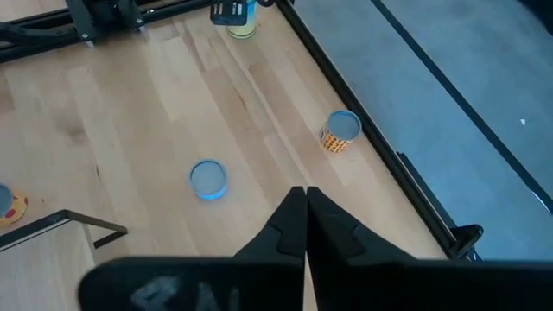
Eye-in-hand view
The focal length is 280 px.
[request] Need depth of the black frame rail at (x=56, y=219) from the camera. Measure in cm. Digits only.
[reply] 29
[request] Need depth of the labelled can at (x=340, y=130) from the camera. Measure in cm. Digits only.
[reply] 51
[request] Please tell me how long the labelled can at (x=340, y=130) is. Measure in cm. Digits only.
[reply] 8
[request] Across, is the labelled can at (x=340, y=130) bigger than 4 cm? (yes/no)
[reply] yes
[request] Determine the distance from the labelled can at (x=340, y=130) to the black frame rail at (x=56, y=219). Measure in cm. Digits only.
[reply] 43
